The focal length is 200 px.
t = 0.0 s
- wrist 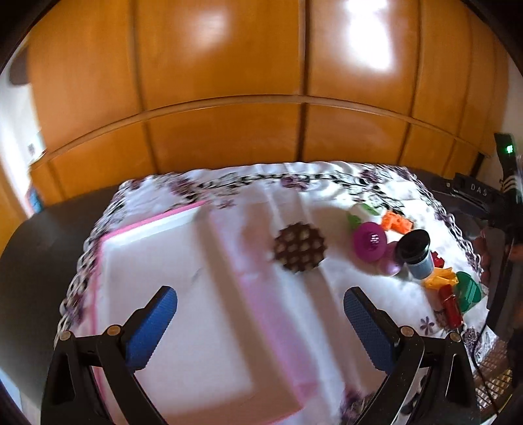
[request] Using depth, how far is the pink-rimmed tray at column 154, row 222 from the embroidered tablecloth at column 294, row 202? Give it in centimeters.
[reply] About 24.1 centimetres.
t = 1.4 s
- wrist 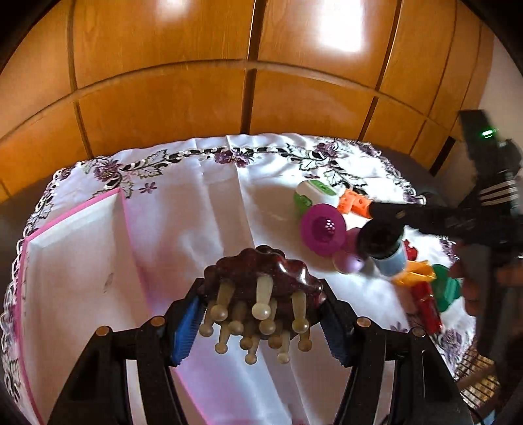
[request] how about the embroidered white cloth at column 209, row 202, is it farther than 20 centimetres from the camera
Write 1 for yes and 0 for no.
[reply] 1
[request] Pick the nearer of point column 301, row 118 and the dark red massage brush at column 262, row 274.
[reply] The dark red massage brush at column 262, row 274.
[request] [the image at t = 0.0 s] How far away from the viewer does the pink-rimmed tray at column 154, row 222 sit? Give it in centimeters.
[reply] About 28.1 centimetres.
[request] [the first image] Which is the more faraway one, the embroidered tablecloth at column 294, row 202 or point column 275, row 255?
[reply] The embroidered tablecloth at column 294, row 202.
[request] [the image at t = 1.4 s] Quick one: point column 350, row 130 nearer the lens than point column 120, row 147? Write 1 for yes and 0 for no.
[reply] 0
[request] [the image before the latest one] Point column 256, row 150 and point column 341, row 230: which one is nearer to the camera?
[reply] Point column 341, row 230.
